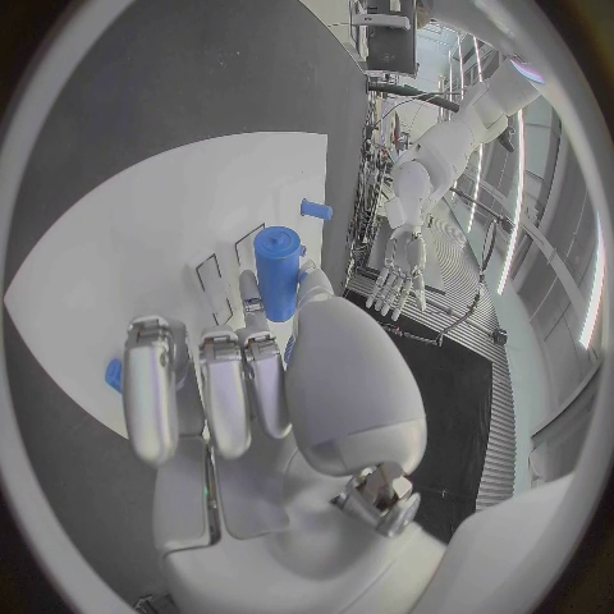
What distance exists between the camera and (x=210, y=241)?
0.126m

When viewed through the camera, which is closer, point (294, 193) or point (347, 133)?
point (294, 193)

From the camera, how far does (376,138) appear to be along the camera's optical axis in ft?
1.951

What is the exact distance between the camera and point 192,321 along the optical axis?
0.130 meters

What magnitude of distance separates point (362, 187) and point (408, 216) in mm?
387

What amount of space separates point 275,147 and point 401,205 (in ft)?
0.879

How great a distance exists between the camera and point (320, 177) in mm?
268

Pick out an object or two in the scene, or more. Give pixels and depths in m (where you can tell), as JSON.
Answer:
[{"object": "small blue peg", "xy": [316, 209], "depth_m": 0.222}, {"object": "board", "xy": [154, 230], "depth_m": 0.083}, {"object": "cylinder", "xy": [276, 271]}]

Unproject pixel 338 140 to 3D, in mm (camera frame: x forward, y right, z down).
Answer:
(304, 80, -290)

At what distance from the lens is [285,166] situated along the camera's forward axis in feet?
0.596

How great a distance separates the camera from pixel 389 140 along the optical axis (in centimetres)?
77.1

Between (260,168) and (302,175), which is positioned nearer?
(260,168)

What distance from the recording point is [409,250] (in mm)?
315

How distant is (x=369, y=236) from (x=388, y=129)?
53.0 cm

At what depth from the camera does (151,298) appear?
0.092 m

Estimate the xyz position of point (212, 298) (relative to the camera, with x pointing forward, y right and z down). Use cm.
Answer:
(13.6, -7.6, -0.5)

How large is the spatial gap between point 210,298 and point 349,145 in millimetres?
475

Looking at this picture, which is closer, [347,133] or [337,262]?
[347,133]
